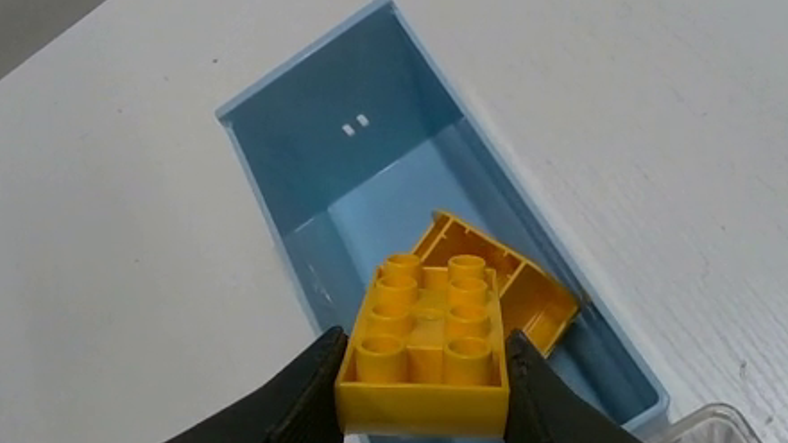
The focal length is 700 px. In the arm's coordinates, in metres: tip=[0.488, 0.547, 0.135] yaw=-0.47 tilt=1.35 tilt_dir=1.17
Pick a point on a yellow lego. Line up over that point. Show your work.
Yellow lego: pixel (423, 338)
Going straight down, the gripper lands at: (425, 346)
Gap right in the picture ≈ 0.004 m
Gap up in the picture ≈ -0.003 m
Picture right, in the arm's axes = (cos(yaw), sin(yaw)) = (cos(-0.47), sin(-0.47)) = (0.892, -0.453)
Picture up, in the arm's axes = (-sin(yaw), cos(yaw)) = (0.453, 0.892)
Move = gap right · picture right + gap up · picture up = 0.004 · (0.892, -0.453) + (-0.003) · (0.453, 0.892) = (0.002, -0.004) m
Goal = tip + move = (0.488, 0.547) + (0.002, -0.004) = (0.490, 0.543) m
Length of the move = √(0.002² + (-0.004)²) = 0.004 m
Already lined up (within 0.02 m)? 0.004 < 0.02, so yes
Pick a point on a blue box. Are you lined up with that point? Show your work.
Blue box: pixel (312, 124)
Going straight down, the gripper lands at: (425, 346)
Gap right in the picture ≈ -0.070 m
Gap up in the picture ≈ 0.115 m
Picture right, in the arm's axes = (cos(yaw), sin(yaw)) = (cos(-0.47), sin(-0.47)) = (0.892, -0.453)
Picture up, in the arm's axes = (-sin(yaw), cos(yaw)) = (0.453, 0.892)
Move = gap right · picture right + gap up · picture up = -0.070 · (0.892, -0.453) + 0.115 · (0.453, 0.892) = (-0.010, 0.134) m
Goal = tip + move = (0.488, 0.547) + (-0.010, 0.134) = (0.478, 0.681) m
Length of the move = √((-0.010)² + 0.134²) = 0.134 m
Lined up (within 0.02 m)? 0.134 ≥ 0.02, so no
